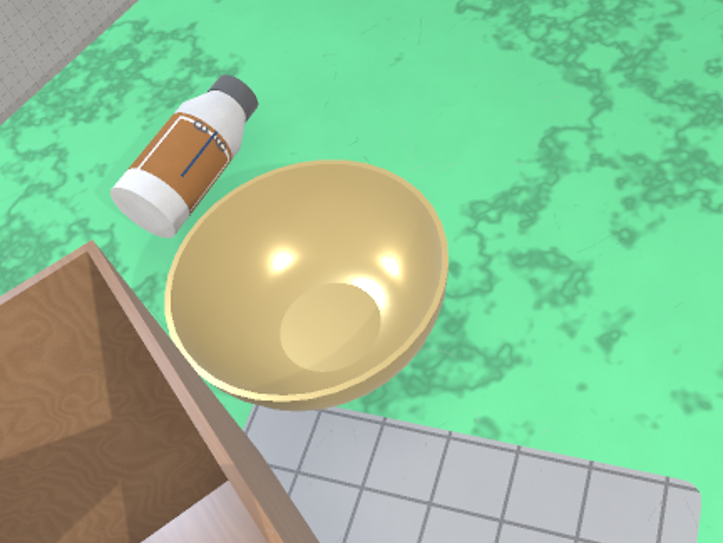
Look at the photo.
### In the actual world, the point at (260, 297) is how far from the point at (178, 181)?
0.088 meters

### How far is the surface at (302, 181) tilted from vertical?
12°

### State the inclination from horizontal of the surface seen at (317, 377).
11°

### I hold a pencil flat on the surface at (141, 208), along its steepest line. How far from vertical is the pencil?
0°

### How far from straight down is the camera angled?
37°

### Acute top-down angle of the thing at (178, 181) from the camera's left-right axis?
61°

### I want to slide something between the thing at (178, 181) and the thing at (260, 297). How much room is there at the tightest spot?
0.051 meters

